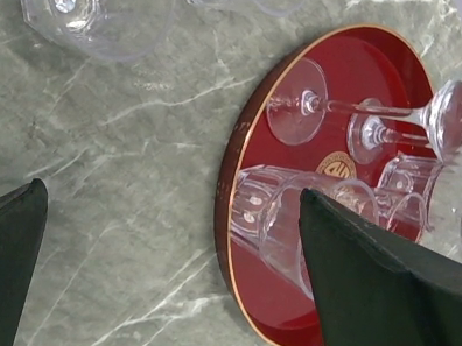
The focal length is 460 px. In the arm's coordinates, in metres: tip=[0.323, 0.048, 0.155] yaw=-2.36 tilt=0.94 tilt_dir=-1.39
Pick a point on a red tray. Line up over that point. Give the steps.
Red tray: pixel (369, 62)
Spot straight below the gripper: (29, 140)
Gap right in the picture ≈ 0.319 m
Gap up in the picture ≈ 0.051 m
Picture right, in the arm's axes = (cos(yaw), sin(yaw)) = (cos(-2.36), sin(-2.36)) = (-0.710, -0.704)
Picture up, in the arm's axes = (-sin(yaw), cos(yaw)) = (0.704, -0.710)
Move = gap right · picture right + gap up · picture up = 0.319 · (-0.710, -0.704) + 0.051 · (0.704, -0.710) = (-0.191, -0.261) m
New position = tip + move = (0.323, 0.048) + (-0.191, -0.261) = (0.132, -0.213) m
Distance to move = √((-0.191)² + (-0.261)²) = 0.323 m
Lined up before the move (within 0.02 m)? 0.323 ≥ 0.02, so no
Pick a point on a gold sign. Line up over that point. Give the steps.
Gold sign: pixel (337, 164)
Spot straight below the gripper: (29, 140)
Gap right in the picture ≈ 0.283 m
Gap up in the picture ≈ -0.046 m
Picture right, in the arm's axes = (cos(yaw), sin(yaw)) = (cos(-2.36), sin(-2.36)) = (-0.710, -0.704)
Picture up, in the arm's axes = (-sin(yaw), cos(yaw)) = (0.704, -0.710)
Move = gap right · picture right + gap up · picture up = 0.283 · (-0.710, -0.704) + (-0.046) · (0.704, -0.710) = (-0.233, -0.167) m
New position = tip + move = (0.323, 0.048) + (-0.233, -0.167) = (0.090, -0.119) m
Distance to move = √((-0.233)² + (-0.167)²) = 0.287 m
Lined up before the move (within 0.02 m)? 0.287 ≥ 0.02, so no
